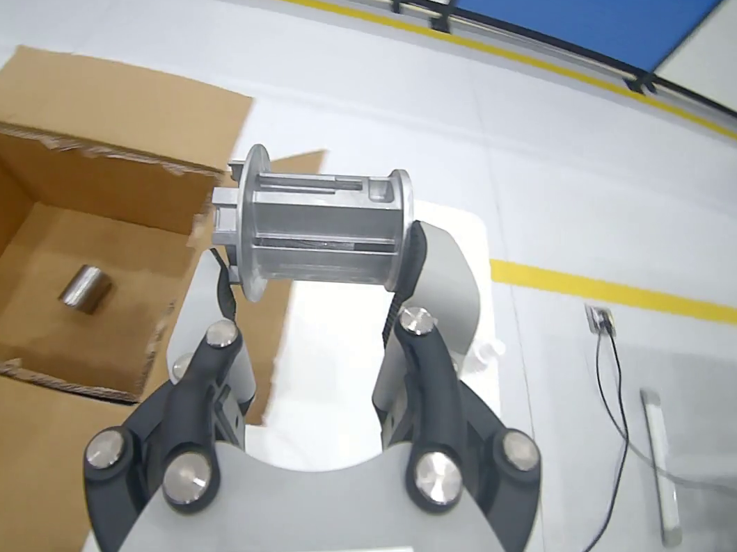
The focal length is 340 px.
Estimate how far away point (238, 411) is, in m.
0.086
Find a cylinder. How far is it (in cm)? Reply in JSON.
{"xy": [92, 283], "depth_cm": 40.5}
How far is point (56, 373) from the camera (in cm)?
37.4
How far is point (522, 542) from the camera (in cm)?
5.7
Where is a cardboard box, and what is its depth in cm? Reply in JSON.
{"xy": [74, 161], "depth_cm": 37.4}
